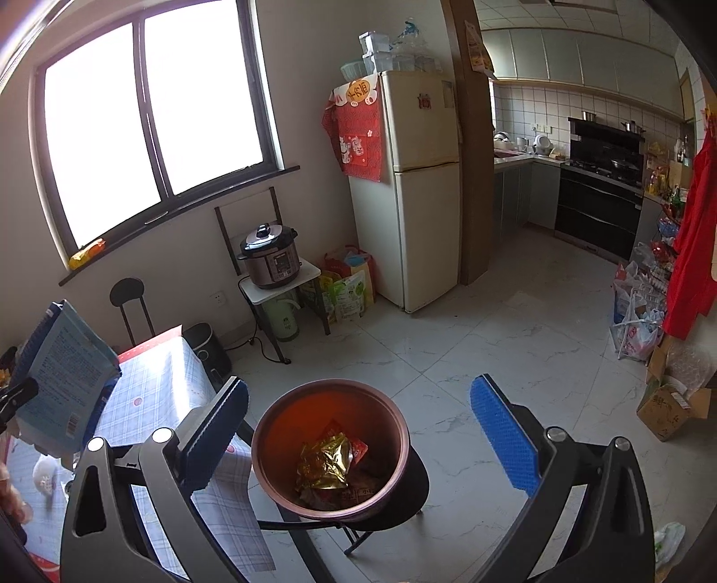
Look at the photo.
So which is further, the brown bin at 269,453 or the cream refrigerator at 421,193?
=> The cream refrigerator.
I'm trying to figure out if the electric pressure cooker at 270,256 or the gold wrapper at 325,464 is closer to the camera. Which?
=> The gold wrapper.
Estimate the distance from the camera to the spot at 566,350. In m, please. Round it.
=> Around 1.2 meters.
The cream refrigerator at 421,193 is how far from the spot at 448,70? In m, please. Round it.
=> Around 0.8 meters.
Can you tell how far the spot at 448,70 is from the camera? In m, please. Round it.
=> Around 1.1 meters.
